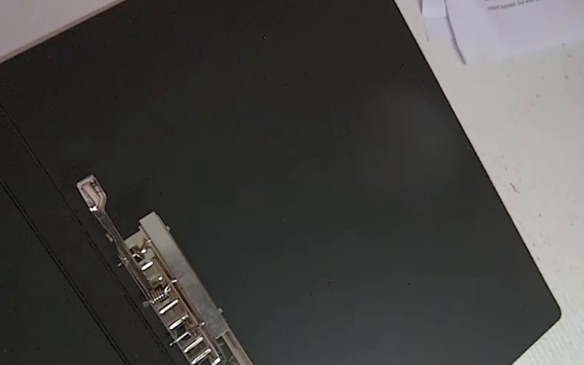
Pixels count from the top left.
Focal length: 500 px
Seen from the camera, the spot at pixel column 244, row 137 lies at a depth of 30.4cm.
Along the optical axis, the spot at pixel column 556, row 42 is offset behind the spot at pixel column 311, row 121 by 6.1cm.
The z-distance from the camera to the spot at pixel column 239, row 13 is 31.6cm.
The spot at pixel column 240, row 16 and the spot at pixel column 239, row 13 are 0.2cm apart.
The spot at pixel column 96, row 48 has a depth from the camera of 29.1cm.
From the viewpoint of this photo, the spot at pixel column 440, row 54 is 34.9cm away.
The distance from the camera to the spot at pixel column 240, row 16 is 31.6cm.
